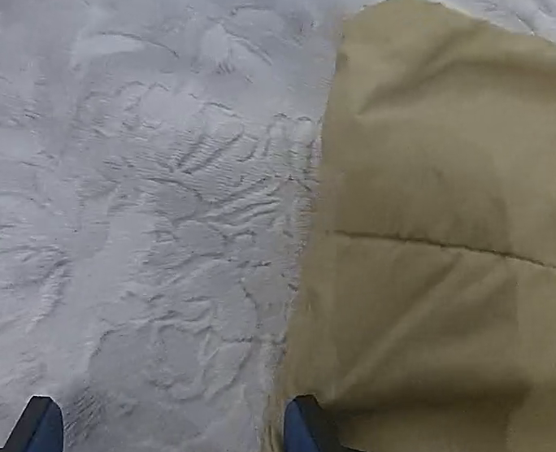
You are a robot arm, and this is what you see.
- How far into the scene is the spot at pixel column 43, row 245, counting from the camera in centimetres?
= 14.6
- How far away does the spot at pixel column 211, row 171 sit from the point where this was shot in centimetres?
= 16.4
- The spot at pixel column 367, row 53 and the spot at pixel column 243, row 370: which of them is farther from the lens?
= spot at pixel column 367, row 53
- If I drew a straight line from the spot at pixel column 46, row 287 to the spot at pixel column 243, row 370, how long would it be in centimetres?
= 6.5
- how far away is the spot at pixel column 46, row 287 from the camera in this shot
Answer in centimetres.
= 13.9
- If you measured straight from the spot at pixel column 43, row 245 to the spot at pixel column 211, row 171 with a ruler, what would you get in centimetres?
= 6.0
